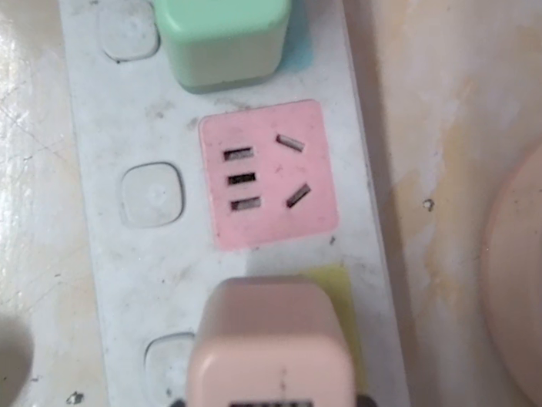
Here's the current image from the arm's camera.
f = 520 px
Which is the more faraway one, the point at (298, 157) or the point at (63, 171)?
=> point at (63, 171)
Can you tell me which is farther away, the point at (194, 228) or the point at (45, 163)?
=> point at (45, 163)
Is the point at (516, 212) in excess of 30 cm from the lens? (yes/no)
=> No.
